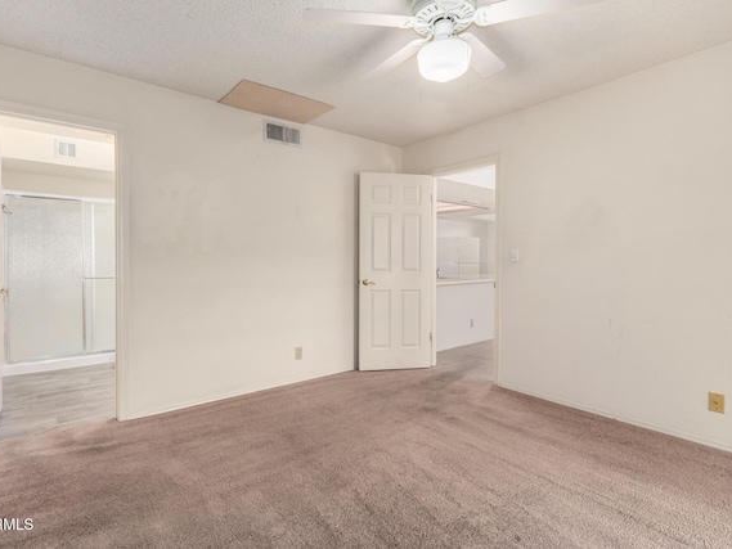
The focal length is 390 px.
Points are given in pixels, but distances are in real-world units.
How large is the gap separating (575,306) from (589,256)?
1.32 ft

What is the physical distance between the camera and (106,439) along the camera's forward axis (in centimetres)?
243

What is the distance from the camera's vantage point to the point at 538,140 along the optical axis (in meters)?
3.27

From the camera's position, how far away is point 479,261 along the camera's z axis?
8310 millimetres

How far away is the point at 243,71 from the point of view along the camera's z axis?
265 centimetres

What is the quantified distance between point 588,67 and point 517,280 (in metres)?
1.66

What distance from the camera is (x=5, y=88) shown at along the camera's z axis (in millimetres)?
2300

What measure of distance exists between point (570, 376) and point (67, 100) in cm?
413

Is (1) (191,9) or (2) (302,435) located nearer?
(1) (191,9)

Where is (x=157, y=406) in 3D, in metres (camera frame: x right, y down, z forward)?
(-1.58, 1.00, 2.87)

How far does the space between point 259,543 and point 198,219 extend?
2322 mm

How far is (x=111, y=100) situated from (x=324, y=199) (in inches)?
74.2

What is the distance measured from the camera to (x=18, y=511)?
5.61 ft

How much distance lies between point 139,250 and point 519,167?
315cm

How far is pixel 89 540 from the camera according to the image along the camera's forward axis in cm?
154

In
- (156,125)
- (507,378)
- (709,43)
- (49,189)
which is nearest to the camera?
(709,43)

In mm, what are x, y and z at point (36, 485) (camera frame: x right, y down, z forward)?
(-1680, 1076, 1912)

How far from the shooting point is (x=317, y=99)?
3.14 m

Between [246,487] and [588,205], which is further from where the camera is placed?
[588,205]

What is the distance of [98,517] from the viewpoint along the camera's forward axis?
66.1 inches

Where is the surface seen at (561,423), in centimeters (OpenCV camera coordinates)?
(138, 105, 277)

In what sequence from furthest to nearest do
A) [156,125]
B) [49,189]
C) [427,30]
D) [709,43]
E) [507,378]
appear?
[49,189], [507,378], [156,125], [709,43], [427,30]

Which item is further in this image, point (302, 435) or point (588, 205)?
point (588, 205)
